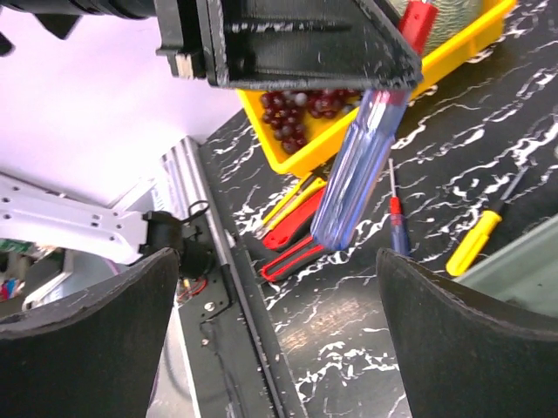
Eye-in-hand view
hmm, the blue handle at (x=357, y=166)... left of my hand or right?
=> right
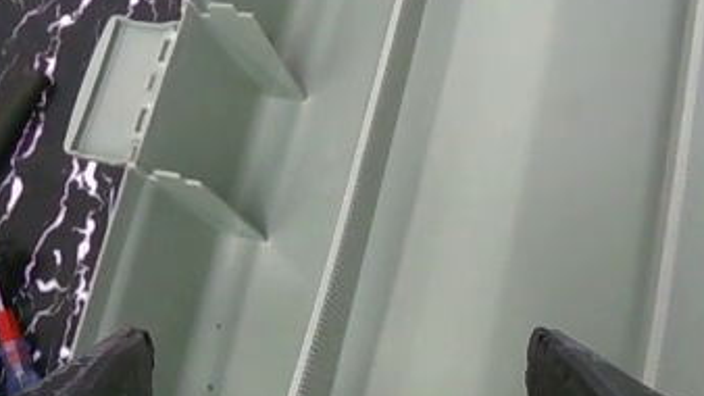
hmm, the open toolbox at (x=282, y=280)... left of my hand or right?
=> left
